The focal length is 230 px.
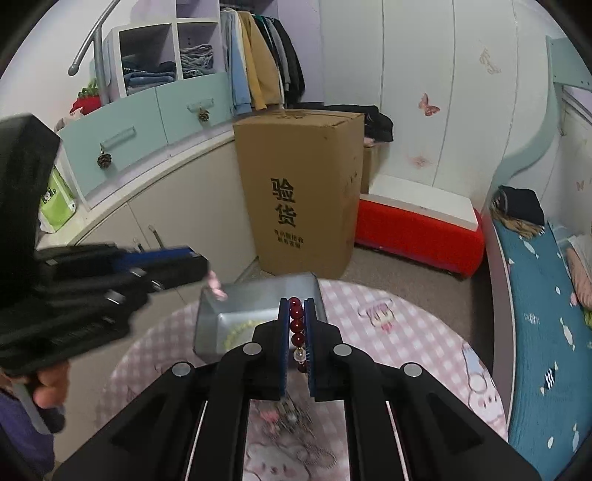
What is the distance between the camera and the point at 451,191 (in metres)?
1.161

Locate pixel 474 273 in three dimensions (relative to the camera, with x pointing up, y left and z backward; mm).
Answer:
(-166, -1142, -1143)

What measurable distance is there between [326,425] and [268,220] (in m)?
0.917

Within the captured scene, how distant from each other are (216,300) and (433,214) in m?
1.123

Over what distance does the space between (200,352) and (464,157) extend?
1.476 meters

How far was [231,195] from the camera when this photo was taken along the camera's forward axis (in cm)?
95.8

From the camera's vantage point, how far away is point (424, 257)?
3.804 feet

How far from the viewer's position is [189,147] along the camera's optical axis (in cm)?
78.8

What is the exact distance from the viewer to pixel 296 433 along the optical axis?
18.8 cm

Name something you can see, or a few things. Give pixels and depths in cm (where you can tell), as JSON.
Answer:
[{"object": "tall cardboard box", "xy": [303, 192], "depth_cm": 84.3}, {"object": "tray", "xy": [259, 296], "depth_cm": 29.1}, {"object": "dark red bead bracelet", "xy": [296, 325]}, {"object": "ornament", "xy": [216, 286], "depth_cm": 13.8}, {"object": "red bench", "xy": [418, 229], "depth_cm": 107.8}, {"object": "round table", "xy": [425, 333], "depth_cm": 26.3}]

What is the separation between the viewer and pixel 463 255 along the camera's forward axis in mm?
1010

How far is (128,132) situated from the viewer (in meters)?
0.523

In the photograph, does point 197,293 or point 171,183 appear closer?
point 171,183

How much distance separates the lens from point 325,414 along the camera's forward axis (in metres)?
0.203

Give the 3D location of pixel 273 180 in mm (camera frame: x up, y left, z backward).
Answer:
(266, 91, -866)

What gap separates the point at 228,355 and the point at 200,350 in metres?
0.173

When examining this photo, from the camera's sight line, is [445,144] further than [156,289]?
Yes

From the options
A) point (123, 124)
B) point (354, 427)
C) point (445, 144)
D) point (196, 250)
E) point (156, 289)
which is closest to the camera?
point (354, 427)
